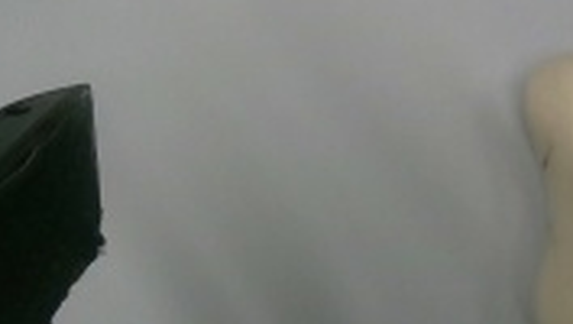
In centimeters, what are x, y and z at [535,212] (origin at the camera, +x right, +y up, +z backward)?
(7.6, -1.5, -21.3)

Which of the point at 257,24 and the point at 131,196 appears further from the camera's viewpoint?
the point at 257,24

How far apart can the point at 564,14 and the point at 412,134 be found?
7.4 cm

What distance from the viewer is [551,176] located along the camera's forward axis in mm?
196

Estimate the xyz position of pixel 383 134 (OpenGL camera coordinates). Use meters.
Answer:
(0.031, 0.009, -0.223)

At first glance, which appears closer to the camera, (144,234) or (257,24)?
(144,234)

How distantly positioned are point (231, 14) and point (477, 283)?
0.389ft

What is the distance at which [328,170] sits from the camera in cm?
21.9

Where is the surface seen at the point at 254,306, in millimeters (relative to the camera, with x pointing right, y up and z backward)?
(-9, -40, -203)

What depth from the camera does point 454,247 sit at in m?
0.210

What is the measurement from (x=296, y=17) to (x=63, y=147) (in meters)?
0.175

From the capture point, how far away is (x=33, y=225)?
0.224 feet

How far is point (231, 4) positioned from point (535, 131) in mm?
110

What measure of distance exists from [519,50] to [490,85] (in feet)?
0.059

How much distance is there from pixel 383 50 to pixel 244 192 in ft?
0.223

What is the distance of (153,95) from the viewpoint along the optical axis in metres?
0.229

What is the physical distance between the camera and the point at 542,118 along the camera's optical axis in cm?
20.2

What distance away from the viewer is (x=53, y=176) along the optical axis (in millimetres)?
72

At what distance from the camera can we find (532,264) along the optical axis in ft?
0.681

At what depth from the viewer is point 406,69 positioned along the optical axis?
0.232 m
